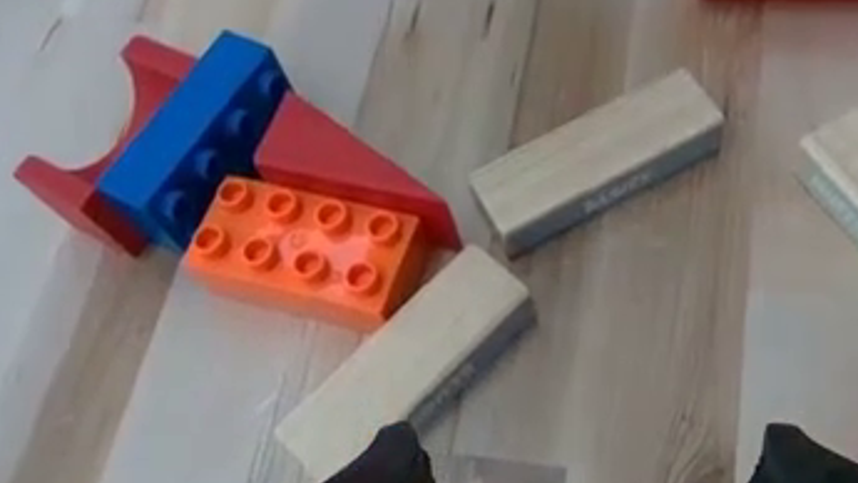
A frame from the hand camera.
**width of the orange block at [299, 250], in m? A rough figure will do.**
Roughly 0.03 metres.

**What's the span of the orange block at [299, 250] along its longest direction, in m? A rough figure will do.**
Estimated 0.06 metres.

